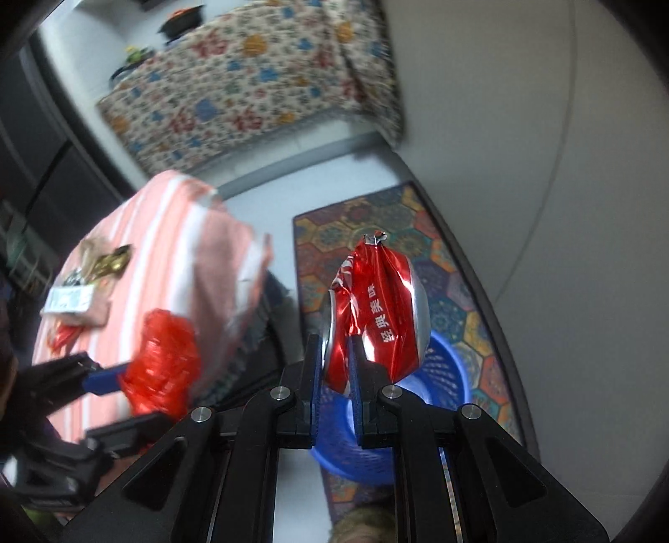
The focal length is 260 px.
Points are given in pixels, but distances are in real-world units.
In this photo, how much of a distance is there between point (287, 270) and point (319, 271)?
0.111m

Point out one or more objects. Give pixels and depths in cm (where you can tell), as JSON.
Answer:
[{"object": "carton", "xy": [69, 299]}, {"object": "crushed can", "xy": [379, 318], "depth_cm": 11.0}, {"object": "counter", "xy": [167, 251], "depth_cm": 25.9}, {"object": "patterned rug", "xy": [376, 222], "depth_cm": 83.4}, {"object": "blue basket", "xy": [450, 368], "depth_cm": 34.3}]

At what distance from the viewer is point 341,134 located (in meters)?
1.006

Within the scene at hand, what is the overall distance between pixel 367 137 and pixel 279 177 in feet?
1.470

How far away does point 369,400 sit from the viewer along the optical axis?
77mm

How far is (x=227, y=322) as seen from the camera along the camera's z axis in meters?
0.302

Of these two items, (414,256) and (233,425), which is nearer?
(233,425)

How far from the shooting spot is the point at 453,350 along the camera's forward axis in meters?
0.322

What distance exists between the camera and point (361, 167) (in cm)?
103.4

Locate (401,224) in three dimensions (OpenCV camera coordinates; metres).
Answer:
(0.221, -0.170, 0.804)

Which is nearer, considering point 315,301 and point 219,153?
point 315,301

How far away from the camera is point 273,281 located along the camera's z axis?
0.636 meters

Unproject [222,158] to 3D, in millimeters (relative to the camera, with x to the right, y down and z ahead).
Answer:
(-475, -508, 959)

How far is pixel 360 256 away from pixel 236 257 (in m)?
0.268

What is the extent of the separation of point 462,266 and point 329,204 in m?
0.532

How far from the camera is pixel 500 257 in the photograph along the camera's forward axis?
1.363ft

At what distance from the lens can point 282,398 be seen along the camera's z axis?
0.243 feet

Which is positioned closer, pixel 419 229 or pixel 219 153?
pixel 419 229
